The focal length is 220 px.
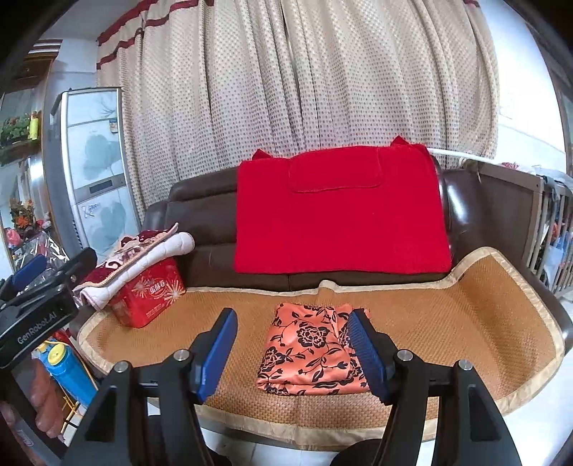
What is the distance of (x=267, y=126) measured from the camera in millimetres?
888

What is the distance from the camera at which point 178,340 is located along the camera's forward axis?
0.595 metres

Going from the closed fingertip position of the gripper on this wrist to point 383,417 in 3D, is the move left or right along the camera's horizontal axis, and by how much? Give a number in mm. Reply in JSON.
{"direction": "right", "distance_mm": 182}

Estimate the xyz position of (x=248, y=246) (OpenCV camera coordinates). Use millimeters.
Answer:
(-160, -1, 872)

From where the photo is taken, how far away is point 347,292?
73.2 cm

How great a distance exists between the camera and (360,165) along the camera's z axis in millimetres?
735

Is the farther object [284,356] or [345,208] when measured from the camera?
[345,208]

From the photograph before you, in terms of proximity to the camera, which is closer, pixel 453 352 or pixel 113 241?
pixel 453 352

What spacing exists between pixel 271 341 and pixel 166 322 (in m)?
0.473

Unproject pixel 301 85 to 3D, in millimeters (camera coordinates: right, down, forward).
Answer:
(57, -694, 751)

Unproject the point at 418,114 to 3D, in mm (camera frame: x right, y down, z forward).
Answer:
(550, -558, 667)

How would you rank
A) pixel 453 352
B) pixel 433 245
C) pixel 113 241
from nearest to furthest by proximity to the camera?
pixel 453 352 < pixel 433 245 < pixel 113 241

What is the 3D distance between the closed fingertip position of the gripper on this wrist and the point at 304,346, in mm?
354

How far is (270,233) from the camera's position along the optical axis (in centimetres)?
85.0

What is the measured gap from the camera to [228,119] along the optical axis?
0.925 metres

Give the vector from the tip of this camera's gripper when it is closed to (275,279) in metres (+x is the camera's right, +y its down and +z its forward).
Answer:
(-0.050, 0.089, 0.712)

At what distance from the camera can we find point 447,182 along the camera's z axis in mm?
691

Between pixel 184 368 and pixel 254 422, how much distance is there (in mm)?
415

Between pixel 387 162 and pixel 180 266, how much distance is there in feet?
3.249

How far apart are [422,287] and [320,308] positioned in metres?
0.425

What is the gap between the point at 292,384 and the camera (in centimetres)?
37.0

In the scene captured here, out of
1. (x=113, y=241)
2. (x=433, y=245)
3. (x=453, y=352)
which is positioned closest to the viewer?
(x=453, y=352)

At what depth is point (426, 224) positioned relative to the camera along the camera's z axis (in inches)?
26.61

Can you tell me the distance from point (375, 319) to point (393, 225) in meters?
0.338

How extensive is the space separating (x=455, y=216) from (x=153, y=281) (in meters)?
1.211

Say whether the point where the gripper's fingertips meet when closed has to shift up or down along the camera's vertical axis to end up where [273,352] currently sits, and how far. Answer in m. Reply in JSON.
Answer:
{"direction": "down", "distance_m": 0.188}

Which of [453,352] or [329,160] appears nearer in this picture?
[453,352]
